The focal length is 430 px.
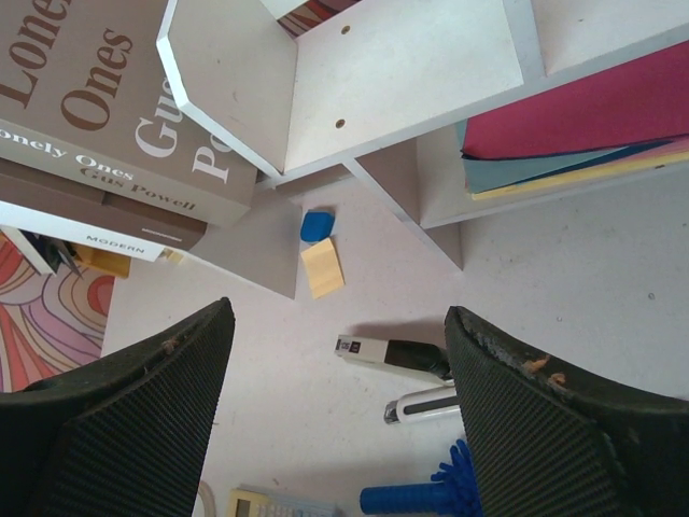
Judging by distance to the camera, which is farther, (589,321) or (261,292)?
(261,292)

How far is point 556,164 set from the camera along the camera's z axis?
326 mm

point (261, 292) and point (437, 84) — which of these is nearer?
point (437, 84)

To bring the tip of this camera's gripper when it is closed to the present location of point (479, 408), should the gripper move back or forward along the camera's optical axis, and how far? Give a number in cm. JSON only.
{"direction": "back", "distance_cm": 3.7}

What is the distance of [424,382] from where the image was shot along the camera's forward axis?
46.1cm

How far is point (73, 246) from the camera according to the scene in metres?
0.77

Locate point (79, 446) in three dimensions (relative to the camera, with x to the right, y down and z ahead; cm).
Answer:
(-4.0, 2.8, 6.3)

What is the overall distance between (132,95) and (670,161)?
363mm

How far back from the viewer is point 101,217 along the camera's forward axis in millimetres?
301

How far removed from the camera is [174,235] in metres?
0.33

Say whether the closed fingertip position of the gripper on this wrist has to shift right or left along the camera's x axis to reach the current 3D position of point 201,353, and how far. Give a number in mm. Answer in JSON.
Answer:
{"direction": "left", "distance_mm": 37}

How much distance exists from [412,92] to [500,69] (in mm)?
56

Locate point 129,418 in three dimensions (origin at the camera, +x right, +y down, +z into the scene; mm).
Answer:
(-39, 29, 78)

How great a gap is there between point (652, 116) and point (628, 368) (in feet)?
0.68

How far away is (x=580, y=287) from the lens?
16.12 inches

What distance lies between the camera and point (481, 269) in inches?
18.55

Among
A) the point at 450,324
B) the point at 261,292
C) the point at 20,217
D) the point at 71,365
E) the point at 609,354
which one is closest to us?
the point at 450,324

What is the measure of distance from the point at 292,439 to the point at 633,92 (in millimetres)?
493

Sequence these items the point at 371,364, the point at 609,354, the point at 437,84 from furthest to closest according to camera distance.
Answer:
the point at 371,364 → the point at 609,354 → the point at 437,84

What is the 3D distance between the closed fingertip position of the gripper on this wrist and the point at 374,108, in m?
0.19

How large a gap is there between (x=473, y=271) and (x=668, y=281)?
0.575 ft

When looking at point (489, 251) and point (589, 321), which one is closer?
point (589, 321)

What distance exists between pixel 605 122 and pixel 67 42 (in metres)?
0.37

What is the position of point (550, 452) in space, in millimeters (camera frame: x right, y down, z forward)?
(37, 34, 75)

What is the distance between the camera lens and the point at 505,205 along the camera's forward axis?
35.2 cm

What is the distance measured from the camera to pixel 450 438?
1.398ft

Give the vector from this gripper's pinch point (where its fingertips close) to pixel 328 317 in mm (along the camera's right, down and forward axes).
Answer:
(-18, 54, 414)
